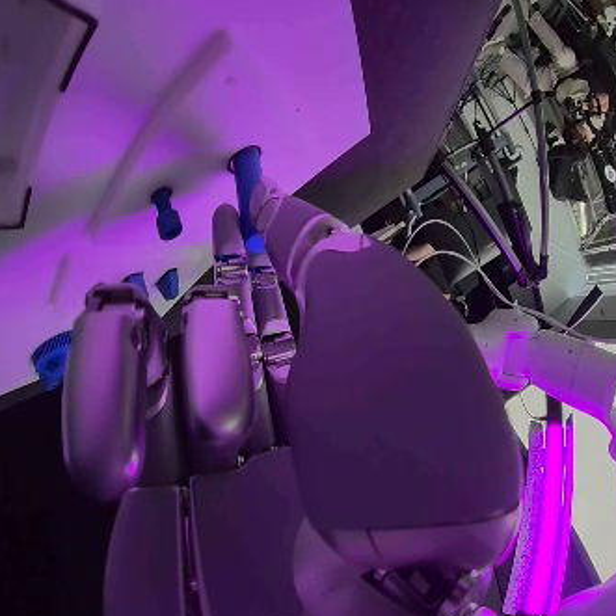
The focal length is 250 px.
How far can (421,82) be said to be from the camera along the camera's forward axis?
165mm

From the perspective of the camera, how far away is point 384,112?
0.18 meters

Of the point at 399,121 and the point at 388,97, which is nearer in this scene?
the point at 388,97

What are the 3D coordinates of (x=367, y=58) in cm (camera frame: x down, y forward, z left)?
(-11.8, 11.6, -3.4)

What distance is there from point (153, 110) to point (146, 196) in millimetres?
44

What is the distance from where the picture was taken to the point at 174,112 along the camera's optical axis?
80 millimetres

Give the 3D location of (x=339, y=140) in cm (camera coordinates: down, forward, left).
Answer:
(-11.1, 18.8, -2.6)

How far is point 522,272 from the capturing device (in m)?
0.48

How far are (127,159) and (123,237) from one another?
0.171 ft

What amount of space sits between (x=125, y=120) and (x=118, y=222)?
0.178ft

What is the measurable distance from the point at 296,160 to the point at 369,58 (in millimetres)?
81

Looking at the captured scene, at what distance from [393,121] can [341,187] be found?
10.3cm

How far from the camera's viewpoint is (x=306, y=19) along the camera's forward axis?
77mm

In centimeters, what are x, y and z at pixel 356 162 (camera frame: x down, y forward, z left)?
(-12.9, 25.5, -5.3)

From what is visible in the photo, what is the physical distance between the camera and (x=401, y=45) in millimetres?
116

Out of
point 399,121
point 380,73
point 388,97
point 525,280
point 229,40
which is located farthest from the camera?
point 525,280

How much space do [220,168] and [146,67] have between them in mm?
70

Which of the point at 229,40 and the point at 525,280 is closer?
the point at 229,40

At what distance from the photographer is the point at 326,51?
0.10 m

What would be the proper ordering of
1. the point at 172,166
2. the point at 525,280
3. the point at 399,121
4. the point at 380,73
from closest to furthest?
the point at 172,166 → the point at 380,73 → the point at 399,121 → the point at 525,280

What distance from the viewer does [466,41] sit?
129mm

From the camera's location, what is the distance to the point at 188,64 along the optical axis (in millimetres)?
68

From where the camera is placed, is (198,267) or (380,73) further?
(198,267)
